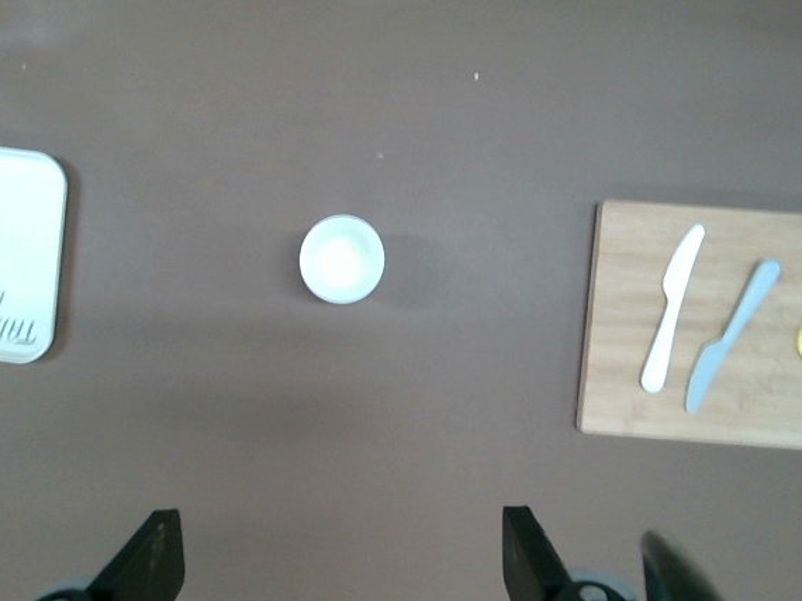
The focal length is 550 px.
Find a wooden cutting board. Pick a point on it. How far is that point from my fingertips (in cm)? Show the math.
Where the fingertips would meet: at (341, 515), depth ~ 16.4 cm
Wooden cutting board: at (763, 400), depth ~ 55.8 cm
Forward = object depth - fingertip depth = 55.8 - 16.4 = 39.4 cm
Right of the fingertips ~ 41.0 cm
Down from the fingertips ~ 2.6 cm
Total distance = sqrt(forward**2 + right**2 + down**2) = sqrt(39.4**2 + 41.0**2 + 2.6**2) = 56.9 cm
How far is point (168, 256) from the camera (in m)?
0.57
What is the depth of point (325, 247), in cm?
50.6
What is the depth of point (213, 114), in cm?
56.4
